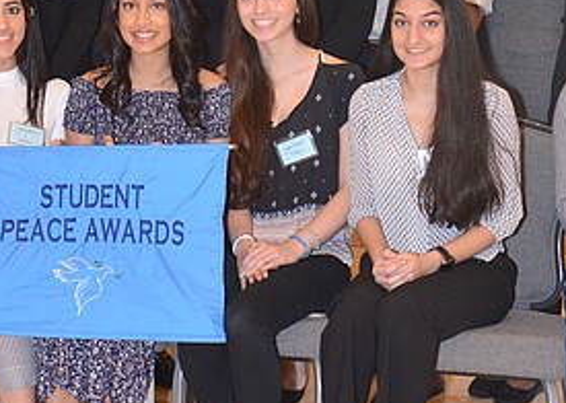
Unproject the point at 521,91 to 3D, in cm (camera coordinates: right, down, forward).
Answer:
(79, -36, 484)

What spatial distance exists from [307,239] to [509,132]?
0.61 meters

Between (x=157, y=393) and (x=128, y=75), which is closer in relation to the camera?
(x=128, y=75)

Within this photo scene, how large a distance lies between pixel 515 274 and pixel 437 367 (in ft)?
1.33

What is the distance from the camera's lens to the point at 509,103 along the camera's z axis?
3931mm

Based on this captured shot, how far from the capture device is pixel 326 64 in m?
4.09

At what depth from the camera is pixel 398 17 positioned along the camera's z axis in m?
3.86

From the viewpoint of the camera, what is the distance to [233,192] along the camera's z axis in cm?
400

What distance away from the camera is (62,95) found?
4.09 meters

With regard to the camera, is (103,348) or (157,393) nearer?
(103,348)

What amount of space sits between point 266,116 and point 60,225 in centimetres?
66

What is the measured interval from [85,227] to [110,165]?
170 millimetres

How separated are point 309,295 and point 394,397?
1.35 feet

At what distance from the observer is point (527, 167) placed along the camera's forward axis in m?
4.14

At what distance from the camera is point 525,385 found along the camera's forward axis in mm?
4929

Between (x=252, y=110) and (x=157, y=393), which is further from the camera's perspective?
(x=157, y=393)

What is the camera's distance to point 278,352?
12.5ft

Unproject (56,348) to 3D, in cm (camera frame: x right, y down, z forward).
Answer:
(-59, 38, 384)

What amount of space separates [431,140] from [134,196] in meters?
0.79

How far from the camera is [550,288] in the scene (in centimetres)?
408

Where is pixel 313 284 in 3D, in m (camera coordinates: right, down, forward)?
(0.08, 0.22, 3.89)
